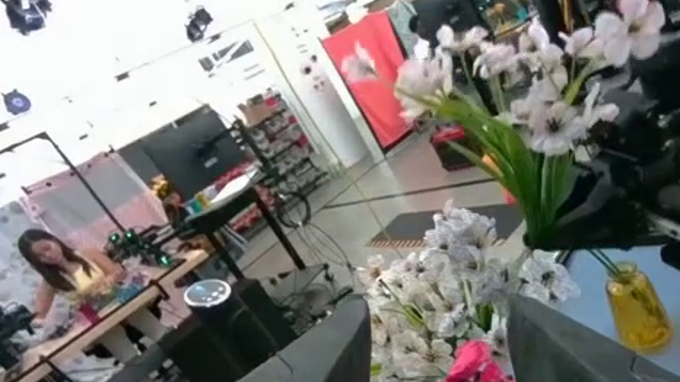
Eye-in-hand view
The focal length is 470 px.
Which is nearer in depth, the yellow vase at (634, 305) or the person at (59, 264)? The yellow vase.
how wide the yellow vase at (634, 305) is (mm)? 58 millimeters.
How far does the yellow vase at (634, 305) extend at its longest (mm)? 111 millimeters.
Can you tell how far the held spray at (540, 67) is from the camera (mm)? 313 millimeters.
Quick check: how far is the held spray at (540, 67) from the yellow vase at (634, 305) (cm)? 39.7 centimeters.
